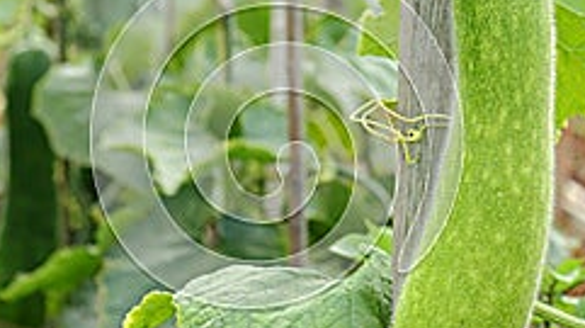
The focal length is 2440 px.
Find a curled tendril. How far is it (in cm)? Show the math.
Position in the image: (396, 125)
Edge pixels: (353, 112), (445, 125)
Span in pixels = sqrt((445 - 353)^2 + (125 - 112)^2) = 93 px
Physical span ≈ 5.3 cm
Depth = focal length * physical span / span in pixels = 2440 * 5.3 / 93 = 139.1 cm
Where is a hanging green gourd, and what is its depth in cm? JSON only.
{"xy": [496, 171], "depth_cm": 126.7}
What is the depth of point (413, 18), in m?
1.351
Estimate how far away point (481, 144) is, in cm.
127.3
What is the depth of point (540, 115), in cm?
127.4
